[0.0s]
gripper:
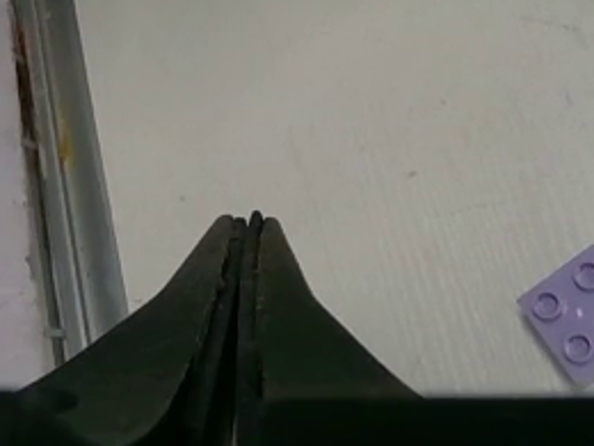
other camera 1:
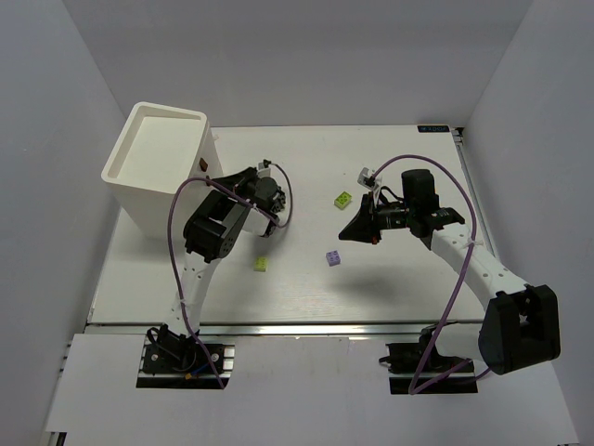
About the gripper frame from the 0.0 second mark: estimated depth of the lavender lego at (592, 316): 28.0 centimeters.
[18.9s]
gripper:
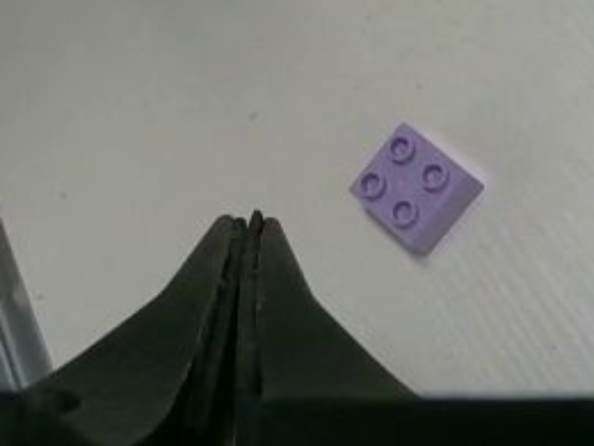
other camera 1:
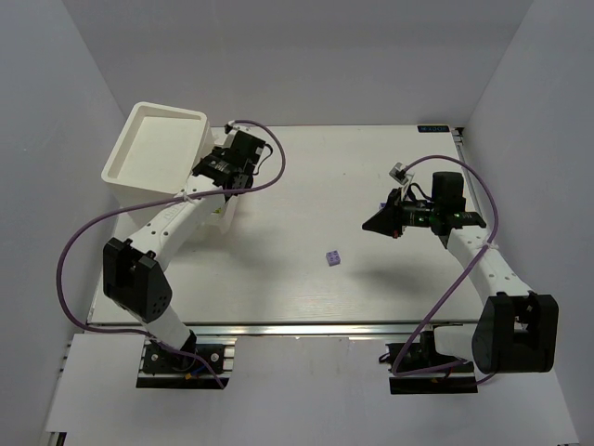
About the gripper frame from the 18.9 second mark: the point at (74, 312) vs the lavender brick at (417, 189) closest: The lavender brick at (417, 189).
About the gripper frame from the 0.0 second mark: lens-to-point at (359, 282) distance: 33.8 centimeters.
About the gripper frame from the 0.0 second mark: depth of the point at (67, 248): 40.5 centimeters.
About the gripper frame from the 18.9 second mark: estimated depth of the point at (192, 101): 38.2 centimeters.
